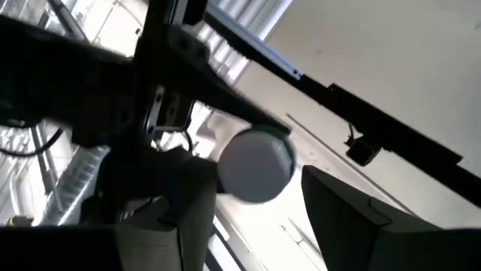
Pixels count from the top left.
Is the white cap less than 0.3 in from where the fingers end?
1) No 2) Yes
1) No
